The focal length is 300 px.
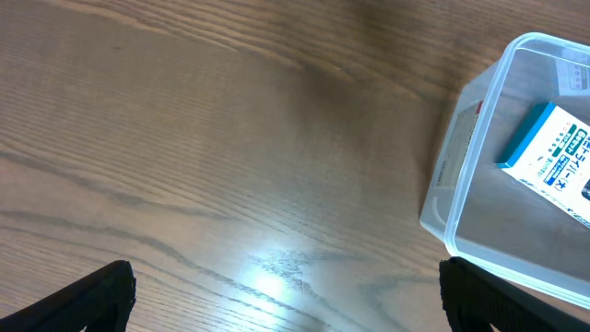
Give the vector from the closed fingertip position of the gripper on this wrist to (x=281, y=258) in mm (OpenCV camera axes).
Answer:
(-16, 67, 234)

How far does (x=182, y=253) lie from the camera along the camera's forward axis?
1.102 ft

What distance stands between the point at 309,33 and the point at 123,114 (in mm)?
233

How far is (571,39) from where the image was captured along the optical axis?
1.051 feet

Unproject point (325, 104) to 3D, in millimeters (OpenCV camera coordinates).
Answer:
(32, -69, 333)

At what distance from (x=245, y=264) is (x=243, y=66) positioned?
22.1 cm

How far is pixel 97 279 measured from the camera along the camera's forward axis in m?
0.078

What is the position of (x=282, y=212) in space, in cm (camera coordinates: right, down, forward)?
(-1.6, 5.0, 33.1)

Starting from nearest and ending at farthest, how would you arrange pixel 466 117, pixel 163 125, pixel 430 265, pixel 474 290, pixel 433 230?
pixel 474 290 → pixel 466 117 → pixel 433 230 → pixel 430 265 → pixel 163 125

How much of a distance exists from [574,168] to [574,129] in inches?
1.47

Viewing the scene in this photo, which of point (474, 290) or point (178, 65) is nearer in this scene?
point (474, 290)

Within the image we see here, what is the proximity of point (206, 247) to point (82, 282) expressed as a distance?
0.271m

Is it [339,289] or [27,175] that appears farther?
[27,175]

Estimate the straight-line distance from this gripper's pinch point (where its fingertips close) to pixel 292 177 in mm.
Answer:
238

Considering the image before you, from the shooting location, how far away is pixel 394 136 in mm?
327

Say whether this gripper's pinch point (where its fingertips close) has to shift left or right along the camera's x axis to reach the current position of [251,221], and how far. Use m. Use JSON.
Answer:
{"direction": "left", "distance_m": 0.050}

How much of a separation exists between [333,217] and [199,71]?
0.224 metres

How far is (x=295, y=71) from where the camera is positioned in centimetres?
33.6

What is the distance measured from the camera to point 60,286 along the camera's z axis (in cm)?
34.3

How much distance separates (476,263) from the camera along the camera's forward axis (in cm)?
22.5

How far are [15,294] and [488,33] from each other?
613 millimetres

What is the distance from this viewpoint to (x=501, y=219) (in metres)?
0.316

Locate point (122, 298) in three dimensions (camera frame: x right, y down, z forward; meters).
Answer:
(-0.052, 0.039, 0.088)

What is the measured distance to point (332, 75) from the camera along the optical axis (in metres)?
0.333

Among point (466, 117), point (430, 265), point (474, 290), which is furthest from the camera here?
point (430, 265)

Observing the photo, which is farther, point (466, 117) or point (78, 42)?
point (78, 42)

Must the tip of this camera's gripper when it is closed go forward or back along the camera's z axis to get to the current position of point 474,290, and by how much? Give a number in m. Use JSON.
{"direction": "back", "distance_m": 0.017}
